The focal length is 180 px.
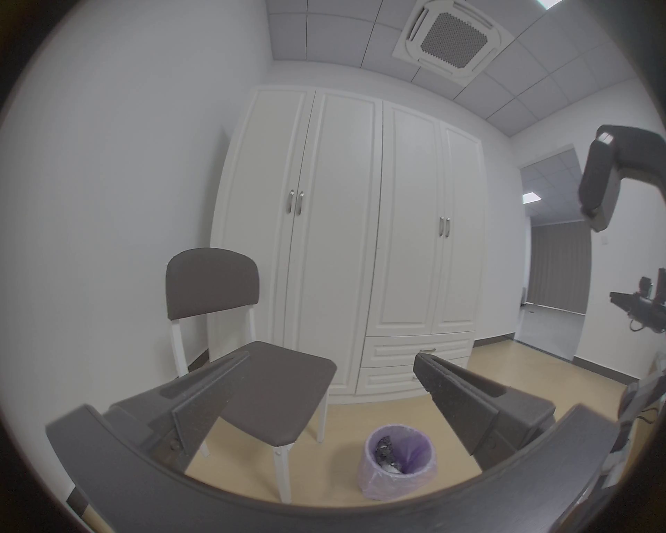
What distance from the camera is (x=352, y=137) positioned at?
2.638 feet

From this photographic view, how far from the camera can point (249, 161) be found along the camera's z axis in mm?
752

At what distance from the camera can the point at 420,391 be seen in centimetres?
93.3

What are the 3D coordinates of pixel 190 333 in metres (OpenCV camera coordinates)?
(-0.836, 0.393, 0.850)

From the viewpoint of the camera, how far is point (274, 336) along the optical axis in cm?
80.8

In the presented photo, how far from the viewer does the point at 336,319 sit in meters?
0.84

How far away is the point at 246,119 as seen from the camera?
2.400 ft

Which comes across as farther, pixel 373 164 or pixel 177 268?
pixel 373 164

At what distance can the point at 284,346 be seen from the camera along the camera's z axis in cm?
81.4

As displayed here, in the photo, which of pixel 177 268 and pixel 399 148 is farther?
pixel 399 148

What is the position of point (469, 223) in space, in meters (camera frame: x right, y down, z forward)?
(0.825, -0.264, 0.910)

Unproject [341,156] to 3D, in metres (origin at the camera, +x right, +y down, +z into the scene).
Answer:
(0.044, -0.548, 0.803)

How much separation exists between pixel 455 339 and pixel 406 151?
3.756 feet

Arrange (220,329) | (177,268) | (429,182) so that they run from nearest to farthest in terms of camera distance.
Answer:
(177,268) < (220,329) < (429,182)

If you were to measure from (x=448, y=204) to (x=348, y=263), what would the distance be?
0.68 meters

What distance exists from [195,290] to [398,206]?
0.92 metres

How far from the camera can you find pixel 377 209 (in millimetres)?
836

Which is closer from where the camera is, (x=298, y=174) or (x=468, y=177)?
(x=298, y=174)

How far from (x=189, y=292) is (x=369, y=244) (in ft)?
2.41

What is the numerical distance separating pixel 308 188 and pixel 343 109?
527mm

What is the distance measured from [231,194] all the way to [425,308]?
3.757 ft

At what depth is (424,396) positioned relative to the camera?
0.93m

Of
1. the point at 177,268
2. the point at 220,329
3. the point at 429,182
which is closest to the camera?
the point at 177,268
